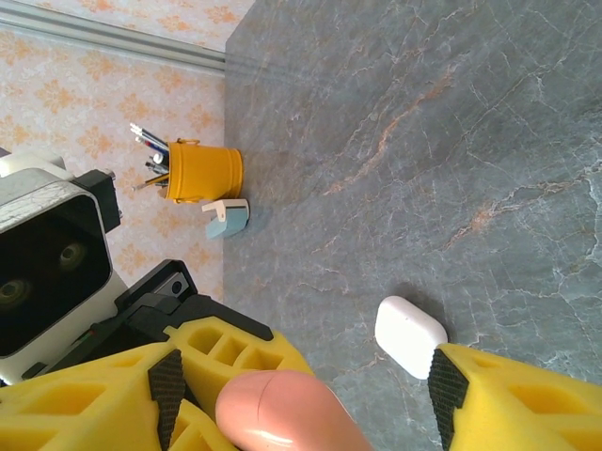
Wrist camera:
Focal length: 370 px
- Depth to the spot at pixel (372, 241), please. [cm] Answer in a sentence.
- The estimated depth of the spot at pixel (372, 241) from the camera is 32.0 centimeters.
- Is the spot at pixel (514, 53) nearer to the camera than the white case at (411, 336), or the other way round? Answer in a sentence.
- Checking the white case at (411, 336) against the spot at pixel (514, 53), the one with less depth is the spot at pixel (514, 53).
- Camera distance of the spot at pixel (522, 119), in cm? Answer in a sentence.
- As far as I can tell, the spot at pixel (522, 119) is 20.6 centimeters from the camera.
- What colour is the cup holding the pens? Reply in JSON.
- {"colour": "yellow"}
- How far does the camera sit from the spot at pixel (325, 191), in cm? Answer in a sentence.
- In this image, the depth of the spot at pixel (325, 191) is roughly 38.5 centimeters.
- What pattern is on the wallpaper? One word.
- Floral
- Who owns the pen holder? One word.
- Unknown
